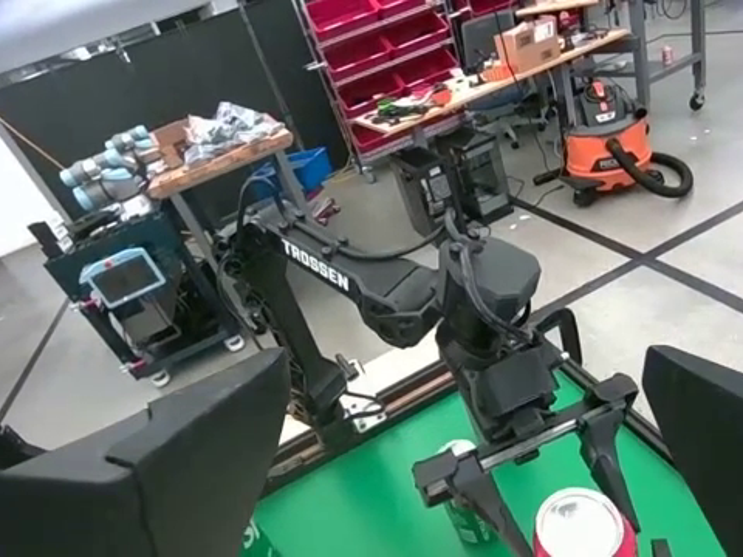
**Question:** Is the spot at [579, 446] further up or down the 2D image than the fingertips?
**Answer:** Down.

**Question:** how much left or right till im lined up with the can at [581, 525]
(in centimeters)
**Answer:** 9.7 centimeters to the right.

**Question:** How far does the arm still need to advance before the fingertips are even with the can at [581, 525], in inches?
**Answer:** Approx. 6.0 inches.

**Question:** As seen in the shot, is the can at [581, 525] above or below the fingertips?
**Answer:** Below.

